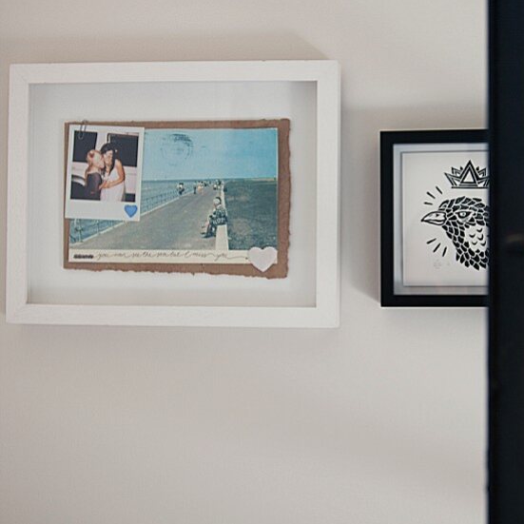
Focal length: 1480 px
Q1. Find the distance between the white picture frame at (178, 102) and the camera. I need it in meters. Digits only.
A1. 1.70

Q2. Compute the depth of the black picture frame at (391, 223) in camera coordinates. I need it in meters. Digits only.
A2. 1.65

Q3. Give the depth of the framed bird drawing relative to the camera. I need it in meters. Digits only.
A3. 1.65

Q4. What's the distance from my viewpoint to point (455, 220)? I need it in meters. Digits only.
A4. 1.65

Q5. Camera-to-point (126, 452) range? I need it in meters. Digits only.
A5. 1.73

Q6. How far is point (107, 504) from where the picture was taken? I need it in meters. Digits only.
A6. 1.73

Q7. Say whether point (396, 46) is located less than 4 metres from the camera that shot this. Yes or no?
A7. yes

